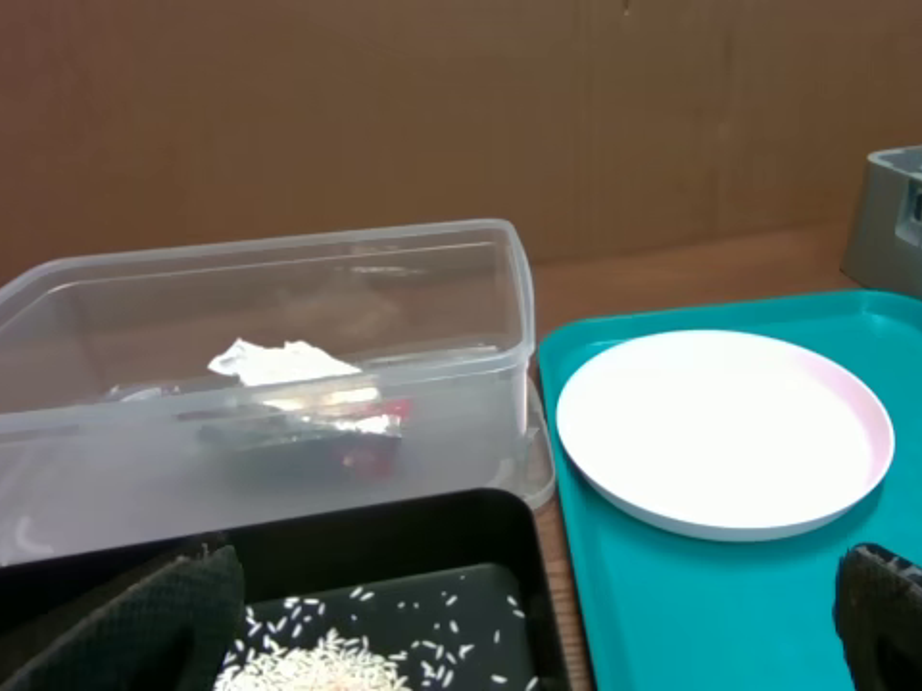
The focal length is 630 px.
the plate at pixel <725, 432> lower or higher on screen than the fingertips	Higher.
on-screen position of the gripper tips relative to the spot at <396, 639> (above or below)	Above.
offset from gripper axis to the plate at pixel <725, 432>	109 mm right, 137 mm down.
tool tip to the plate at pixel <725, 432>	298 mm.
